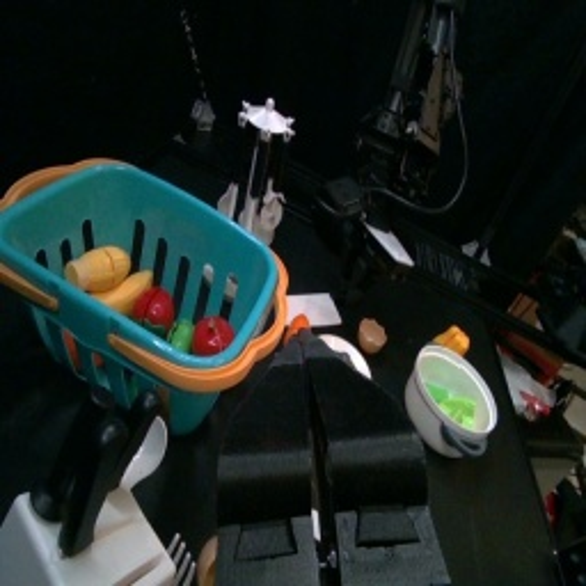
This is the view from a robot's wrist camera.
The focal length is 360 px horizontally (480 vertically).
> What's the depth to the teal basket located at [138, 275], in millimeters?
The camera sees the teal basket located at [138, 275] at a depth of 445 mm.
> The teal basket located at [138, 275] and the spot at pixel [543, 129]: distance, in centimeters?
Measured in 3D, the distance from the teal basket located at [138, 275] to the spot at pixel [543, 129] is 82.6 cm.
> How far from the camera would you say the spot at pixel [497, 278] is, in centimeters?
The z-distance from the camera to the spot at pixel [497, 278] is 87.2 cm.
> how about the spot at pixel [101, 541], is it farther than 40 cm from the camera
no
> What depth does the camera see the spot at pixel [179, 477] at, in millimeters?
The range from the camera to the spot at pixel [179, 477] is 355 mm.
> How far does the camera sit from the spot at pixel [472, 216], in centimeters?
The estimated depth of the spot at pixel [472, 216] from the camera is 87.2 cm.
